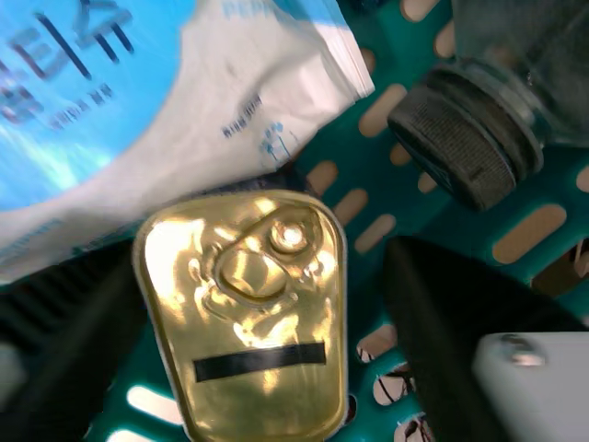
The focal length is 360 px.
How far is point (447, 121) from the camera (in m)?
0.089
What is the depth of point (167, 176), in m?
0.089
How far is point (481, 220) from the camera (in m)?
0.131
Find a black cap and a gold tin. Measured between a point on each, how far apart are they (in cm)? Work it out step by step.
Black cap: at (455, 129), depth ≈ 8.8 cm
Gold tin: at (240, 271), depth ≈ 10.0 cm
Difference across the image ≈ 6.6 cm
Depth difference = 10.0 - 8.8 = 1.2 cm
Distance = √(difference across the image² + depth difference²) = √(6.6² + 1.2²) = 6.7 cm
